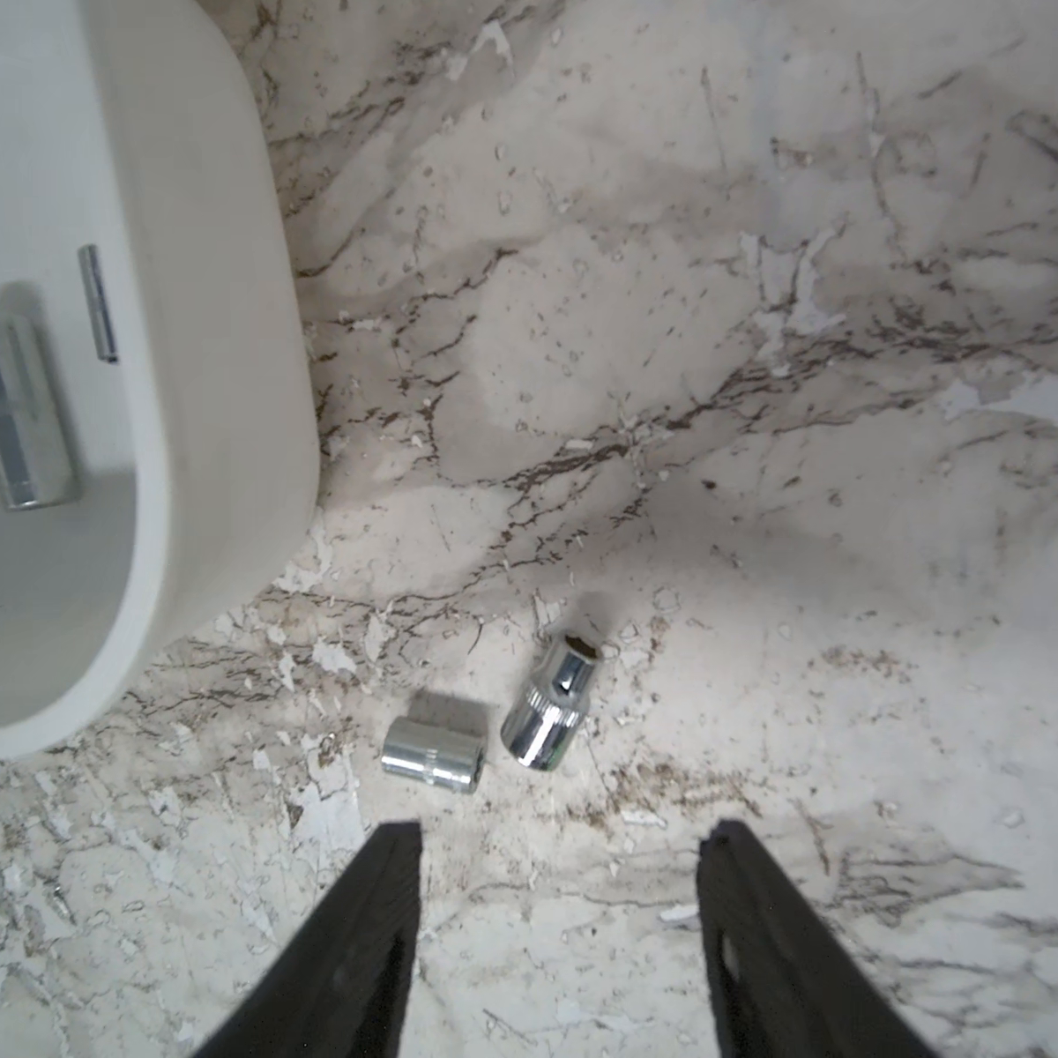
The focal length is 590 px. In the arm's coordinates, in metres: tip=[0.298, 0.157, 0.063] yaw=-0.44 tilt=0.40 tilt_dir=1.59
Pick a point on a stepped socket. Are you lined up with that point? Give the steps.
Stepped socket: at (550, 702)
Spot straight below the gripper: (580, 733)
Gap right in the picture ~ -0.007 m
Gap up in the picture ~ 0.008 m
Picture right, in the arm's axes = (cos(yaw), sin(yaw)) = (cos(-0.44), sin(-0.44)) = (0.905, -0.426)
Picture up, in the arm's axes = (-sin(yaw), cos(yaw)) = (0.426, 0.905)
Move = gap right * picture right + gap up * picture up = -0.007 * (0.905, -0.426) + 0.008 * (0.426, 0.905) = (-0.003, 0.010) m
Target = tip + move = (0.298, 0.157) + (-0.003, 0.010) = (0.295, 0.167) m
Length of the move = sqrt((-0.003)**2 + 0.010**2) = 0.010 m
Lined up (within 0.02 m)? 0.010 < 0.02, so yes
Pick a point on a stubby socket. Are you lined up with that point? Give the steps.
Stubby socket: at (435, 752)
Spot straight below the gripper: (580, 733)
Gap right in the picture ~ -0.037 m
Gap up in the picture ~ -0.009 m
Picture right, in the arm's axes = (cos(yaw), sin(yaw)) = (cos(-0.44), sin(-0.44)) = (0.905, -0.426)
Picture up, in the arm's axes = (-sin(yaw), cos(yaw)) = (0.426, 0.905)
Move = gap right * picture right + gap up * picture up = -0.037 * (0.905, -0.426) + (-0.009) * (0.426, 0.905) = (-0.037, 0.008) m
Target = tip + move = (0.298, 0.157) + (-0.037, 0.008) = (0.261, 0.165) m
Length of the move = sqrt((-0.037)**2 + 0.008**2) = 0.038 m
Lined up (within 0.02 m)? 0.038 >= 0.02, so no
